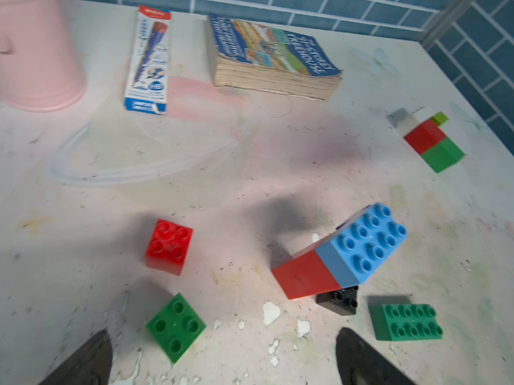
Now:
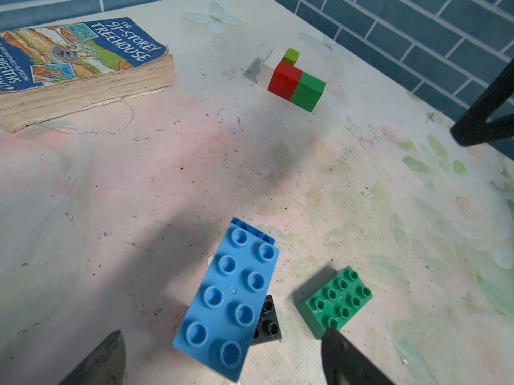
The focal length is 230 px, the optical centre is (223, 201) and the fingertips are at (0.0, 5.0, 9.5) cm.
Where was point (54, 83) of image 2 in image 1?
[259, 65]
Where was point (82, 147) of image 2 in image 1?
[252, 115]
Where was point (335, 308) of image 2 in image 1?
[406, 324]
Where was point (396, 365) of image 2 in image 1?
out of view
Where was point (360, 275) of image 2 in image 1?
[436, 318]
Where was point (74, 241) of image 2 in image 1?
[232, 172]
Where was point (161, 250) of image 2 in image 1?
[283, 208]
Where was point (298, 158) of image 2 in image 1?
[410, 204]
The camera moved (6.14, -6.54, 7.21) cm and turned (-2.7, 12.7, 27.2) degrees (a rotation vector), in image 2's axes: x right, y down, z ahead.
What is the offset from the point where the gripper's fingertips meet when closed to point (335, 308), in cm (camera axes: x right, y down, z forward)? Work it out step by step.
Match in image 1: (406, 324)
Lens distortion: small
Corrected for the turn = (406, 324) rotated by (2.7, -12.7, -27.2) degrees = (360, 224)
Parallax in y = 224 - 308 = -84 px
Pixels from centre = 224 - 201 = 23 px
Depth = (focal length × move down - pixels from centre × move ahead) / parallax = (230 × (-6.54) - 23 × 7.21) / (-84) = (-1504.2 - 165.83) / (-84) = -1670.03 / (-84) = 19.9 cm
Right of the camera ≈ 9.8 cm
Down from the camera ≈ 8.6 cm
Offset = (right, down, depth) - fingertips = (9.8, 8.6, 19.9) - (0.0, 5.0, 9.5) = (9.8, 3.6, 10.4) cm
Between the fingers? no
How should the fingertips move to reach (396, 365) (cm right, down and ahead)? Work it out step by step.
Match in image 1: out of view, so can't triangulate
Depth ≈ 20.5 cm
Right of the camera ≈ 15.6 cm
Down from the camera ≈ 13.7 cm
Offset = (right, down, depth) - fingertips = (15.6, 13.7, 20.5) - (0.0, 5.0, 9.5) = (15.6, 8.7, 11.0) cm
Between the fingers? no
